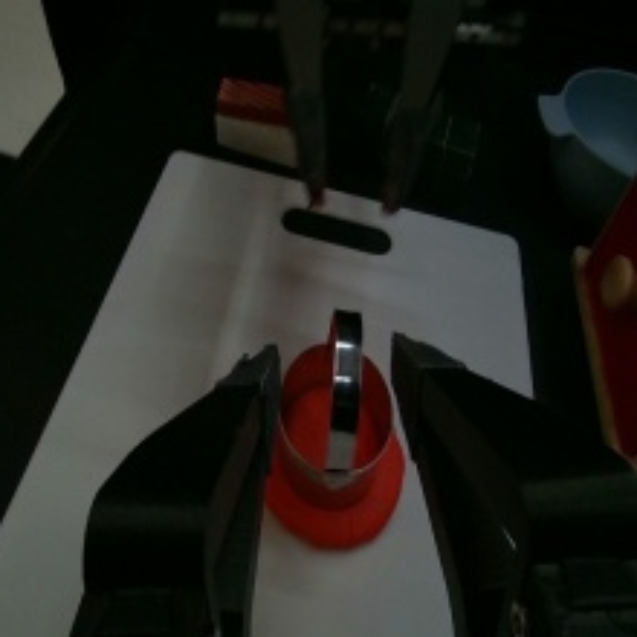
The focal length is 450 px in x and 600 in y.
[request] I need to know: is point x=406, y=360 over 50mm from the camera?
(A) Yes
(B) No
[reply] A
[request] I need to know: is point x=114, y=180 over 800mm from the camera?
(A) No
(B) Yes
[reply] A
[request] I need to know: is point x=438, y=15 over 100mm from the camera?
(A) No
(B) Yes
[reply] B
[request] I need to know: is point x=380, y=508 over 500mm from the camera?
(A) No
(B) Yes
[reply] A
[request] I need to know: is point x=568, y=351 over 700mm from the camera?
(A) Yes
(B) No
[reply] B
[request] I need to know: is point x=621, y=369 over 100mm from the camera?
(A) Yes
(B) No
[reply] A
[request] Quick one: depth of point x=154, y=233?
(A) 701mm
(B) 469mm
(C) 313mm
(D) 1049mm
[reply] C
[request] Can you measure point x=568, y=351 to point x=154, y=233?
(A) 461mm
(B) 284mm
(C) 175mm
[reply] B
